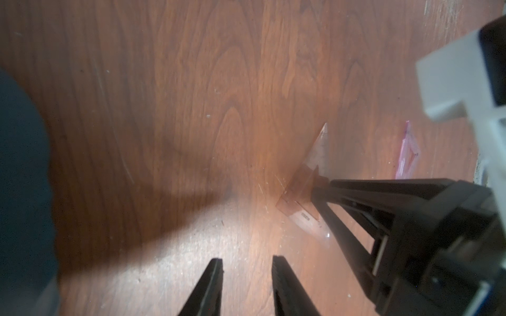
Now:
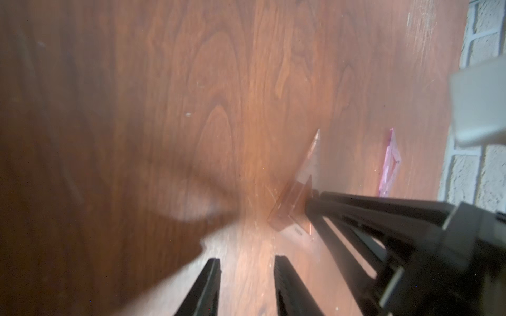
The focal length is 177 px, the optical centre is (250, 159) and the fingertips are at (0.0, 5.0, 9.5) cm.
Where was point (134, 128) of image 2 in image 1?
[168, 128]
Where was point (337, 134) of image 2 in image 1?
[345, 127]
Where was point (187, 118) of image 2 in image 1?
[207, 119]
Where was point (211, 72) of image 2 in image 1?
[226, 80]
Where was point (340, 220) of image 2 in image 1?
[342, 204]
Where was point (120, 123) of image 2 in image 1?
[158, 125]
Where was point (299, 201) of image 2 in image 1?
[305, 190]
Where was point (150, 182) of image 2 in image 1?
[180, 169]
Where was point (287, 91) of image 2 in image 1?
[293, 91]
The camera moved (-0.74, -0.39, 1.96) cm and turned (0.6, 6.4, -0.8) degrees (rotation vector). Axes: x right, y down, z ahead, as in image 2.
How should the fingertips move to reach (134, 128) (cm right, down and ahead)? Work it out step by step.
Same point in image 1: (168, 128)
Lens distortion: small
With the camera's turn undone = (168, 128) rotated by (-0.6, -6.4, 0.8) degrees = (143, 127)
Disparity in x = 143 - 134 = 9 px, too small to triangulate
Depth by eye ≈ 8.2 cm
Right of the camera = (x - centre x) · depth / focal length = (134 - 250) · 8.2 / 177 = -5.4 cm
Down from the camera = (y - centre y) · depth / focal length = (128 - 159) · 8.2 / 177 = -1.4 cm
Offset = (right, down, depth) - fingertips = (-5.4, -1.4, 8.2) - (0.0, 5.0, 9.5) = (-5.4, -6.4, -1.3) cm
Between the fingers? no
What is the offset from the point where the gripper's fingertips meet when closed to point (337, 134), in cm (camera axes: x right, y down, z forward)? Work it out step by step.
Same point in image 1: (345, 127)
Lens distortion: small
With the camera's turn undone = (345, 127) rotated by (-0.6, -6.4, 0.8) degrees = (321, 132)
Disparity in x = 321 - 337 = -16 px
Pixels from centre = 321 - 250 = 71 px
Depth = (focal length · move right - pixels from centre · move ahead) / disparity = (177 · (-0.74) - 71 · 1.96) / (-16) = (-130.98 - 139.16) / (-16) = -270.14 / (-16) = 16.9 cm
Right of the camera = (x - centre x) · depth / focal length = (337 - 250) · 16.9 / 177 = 8.3 cm
Down from the camera = (y - centre y) · depth / focal length = (134 - 159) · 16.9 / 177 = -2.4 cm
Offset = (right, down, depth) - fingertips = (8.3, -2.4, 16.9) - (0.0, 5.0, 9.5) = (8.3, -7.4, 7.4) cm
Between the fingers? no
